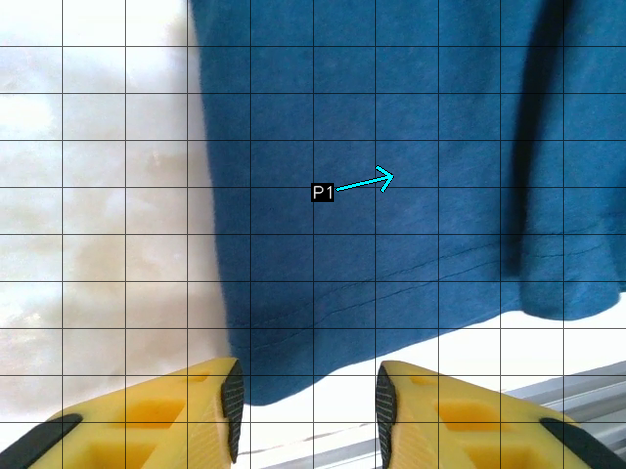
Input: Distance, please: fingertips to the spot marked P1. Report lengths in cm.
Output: Around 6.0 centimeters.
